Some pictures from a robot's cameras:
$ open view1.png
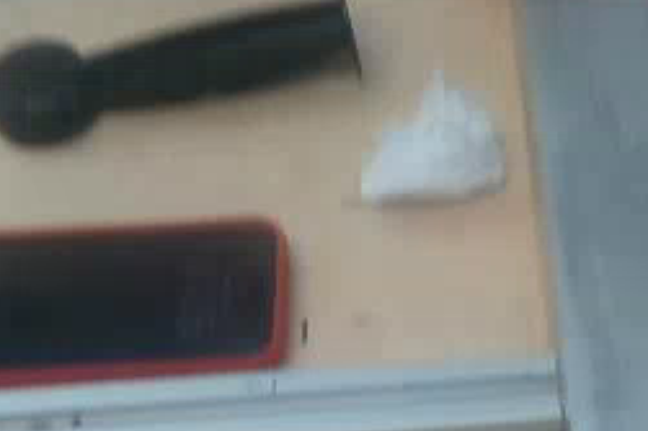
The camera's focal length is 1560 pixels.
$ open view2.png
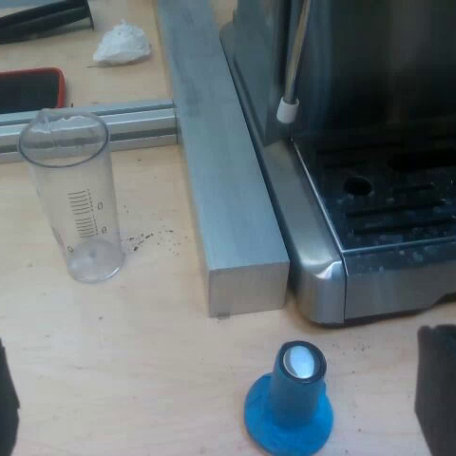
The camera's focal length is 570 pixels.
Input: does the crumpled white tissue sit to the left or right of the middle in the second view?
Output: left
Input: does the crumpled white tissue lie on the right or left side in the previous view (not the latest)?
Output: right
